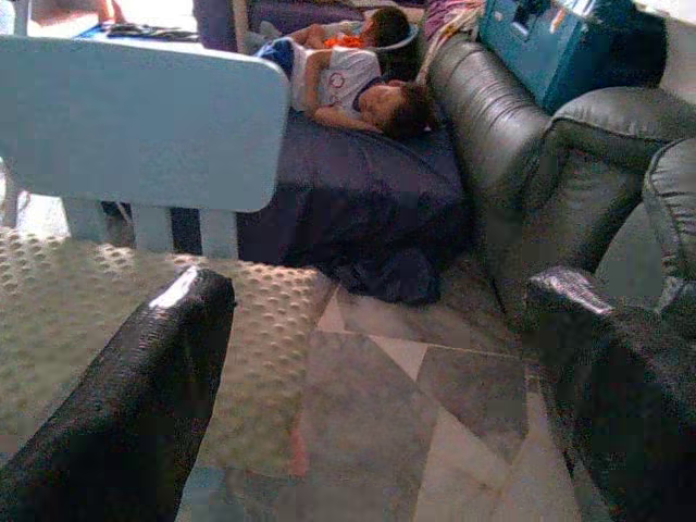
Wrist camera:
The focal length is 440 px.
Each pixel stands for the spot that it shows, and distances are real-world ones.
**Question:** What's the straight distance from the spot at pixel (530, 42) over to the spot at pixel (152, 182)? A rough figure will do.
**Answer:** 84 cm

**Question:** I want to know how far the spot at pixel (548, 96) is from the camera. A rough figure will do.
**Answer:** 86 cm

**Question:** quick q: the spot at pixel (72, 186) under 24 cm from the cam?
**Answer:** No

